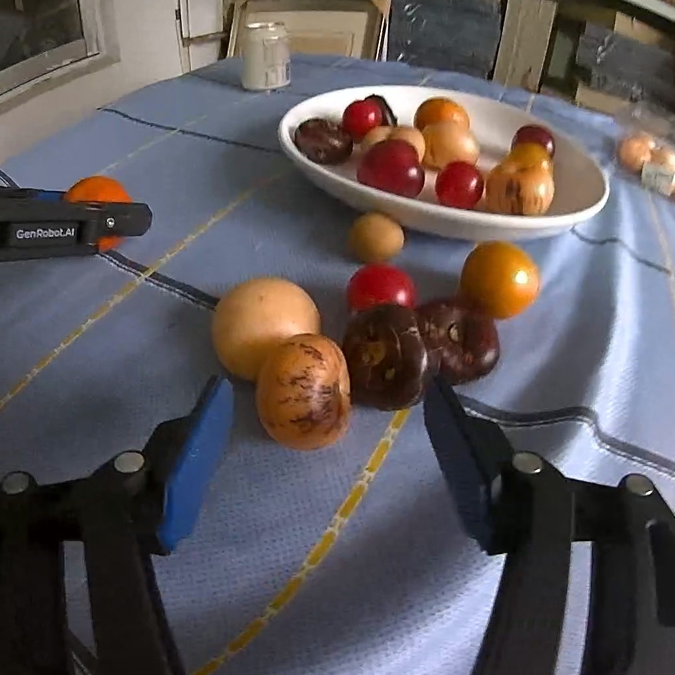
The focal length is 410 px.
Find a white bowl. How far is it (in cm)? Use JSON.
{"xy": [582, 188], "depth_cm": 25.2}
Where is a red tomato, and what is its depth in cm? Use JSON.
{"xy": [378, 282], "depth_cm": 17.0}
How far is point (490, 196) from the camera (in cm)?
22.6
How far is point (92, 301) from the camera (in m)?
0.20
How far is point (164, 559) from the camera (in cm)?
10.5
